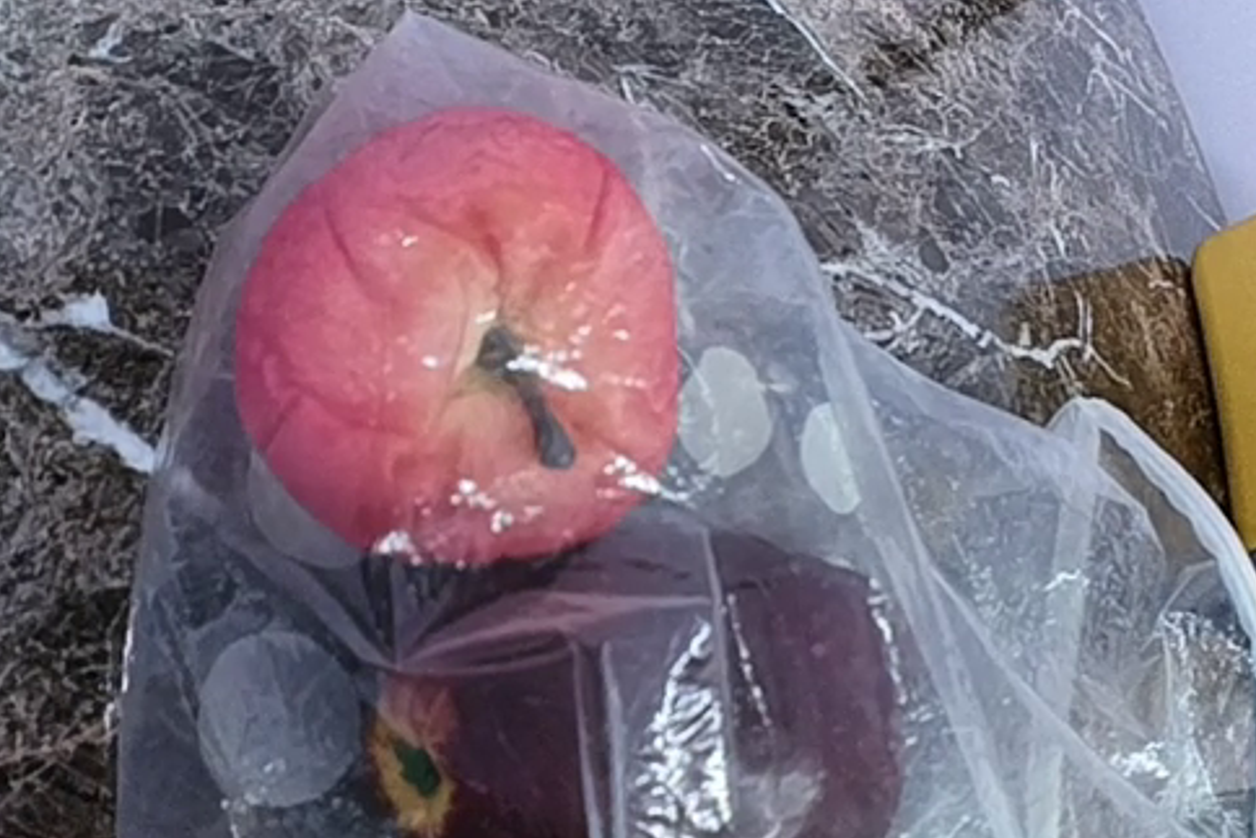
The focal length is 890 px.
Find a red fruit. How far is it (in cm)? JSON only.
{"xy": [455, 341], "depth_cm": 10.5}
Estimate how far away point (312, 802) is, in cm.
13.0
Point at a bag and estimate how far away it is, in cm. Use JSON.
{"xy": [572, 569], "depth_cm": 10.6}
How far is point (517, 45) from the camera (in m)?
0.196
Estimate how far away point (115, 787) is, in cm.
11.9
